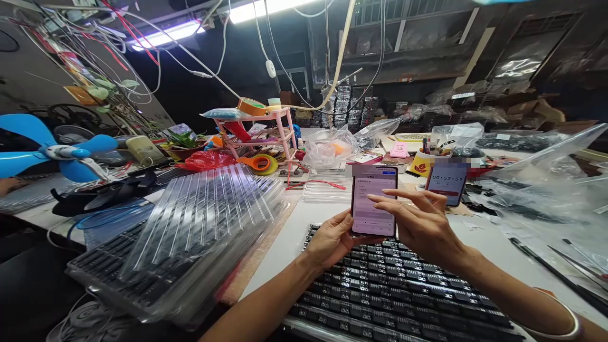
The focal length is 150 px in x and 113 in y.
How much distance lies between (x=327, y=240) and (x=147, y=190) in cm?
66.8

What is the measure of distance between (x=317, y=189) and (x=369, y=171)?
0.932 ft

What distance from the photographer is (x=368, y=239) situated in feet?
0.851

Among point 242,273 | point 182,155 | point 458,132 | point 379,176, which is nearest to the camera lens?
point 379,176

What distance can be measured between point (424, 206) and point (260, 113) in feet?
2.052

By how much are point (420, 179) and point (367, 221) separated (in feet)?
1.447

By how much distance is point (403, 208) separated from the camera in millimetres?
187

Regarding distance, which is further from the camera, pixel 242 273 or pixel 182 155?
pixel 182 155

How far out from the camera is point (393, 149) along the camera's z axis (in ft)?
2.512

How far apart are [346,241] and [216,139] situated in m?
0.859

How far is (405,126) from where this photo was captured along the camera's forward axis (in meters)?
2.492

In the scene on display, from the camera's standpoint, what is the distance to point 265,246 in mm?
357

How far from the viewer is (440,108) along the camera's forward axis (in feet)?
7.370

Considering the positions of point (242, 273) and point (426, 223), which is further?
point (242, 273)

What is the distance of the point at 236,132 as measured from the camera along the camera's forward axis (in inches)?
24.32

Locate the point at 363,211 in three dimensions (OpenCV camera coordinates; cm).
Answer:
(9.4, 9.7, 26.2)

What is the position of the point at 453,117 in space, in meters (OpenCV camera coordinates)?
(2.102, -1.015, 2.163)

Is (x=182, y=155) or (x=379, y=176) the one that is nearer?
(x=379, y=176)

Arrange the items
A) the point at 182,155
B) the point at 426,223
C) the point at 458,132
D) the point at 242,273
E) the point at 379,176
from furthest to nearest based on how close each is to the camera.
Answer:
1. the point at 182,155
2. the point at 458,132
3. the point at 242,273
4. the point at 379,176
5. the point at 426,223

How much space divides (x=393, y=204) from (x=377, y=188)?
0.236ft

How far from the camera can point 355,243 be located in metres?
0.267

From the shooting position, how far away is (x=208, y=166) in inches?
26.50

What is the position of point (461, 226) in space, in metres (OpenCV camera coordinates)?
(0.374, 0.185, 0.364)
